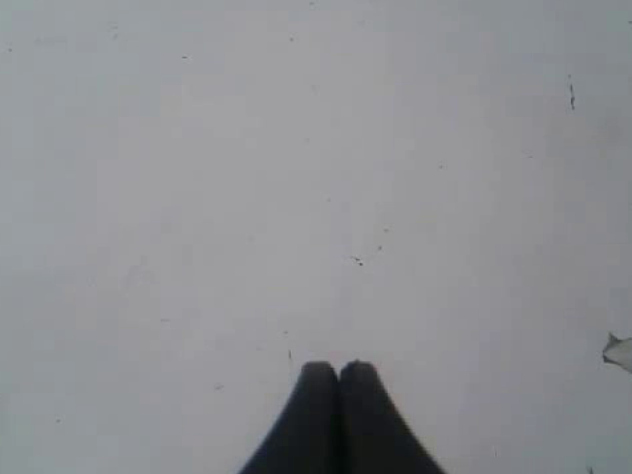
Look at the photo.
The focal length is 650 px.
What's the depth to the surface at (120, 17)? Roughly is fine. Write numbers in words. Four hundred seventy-six millimetres
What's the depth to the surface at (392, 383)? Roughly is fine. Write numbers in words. Two hundred ninety-eight millimetres
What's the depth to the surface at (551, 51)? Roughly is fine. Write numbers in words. Four hundred ninety-nine millimetres
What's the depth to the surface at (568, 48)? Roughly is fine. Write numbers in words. Five hundred four millimetres
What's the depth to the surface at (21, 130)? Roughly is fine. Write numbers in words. Three hundred ninety millimetres
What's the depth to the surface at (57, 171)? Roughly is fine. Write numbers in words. Three hundred seventy millimetres
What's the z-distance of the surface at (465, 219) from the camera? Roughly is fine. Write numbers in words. Three hundred seventy-three millimetres
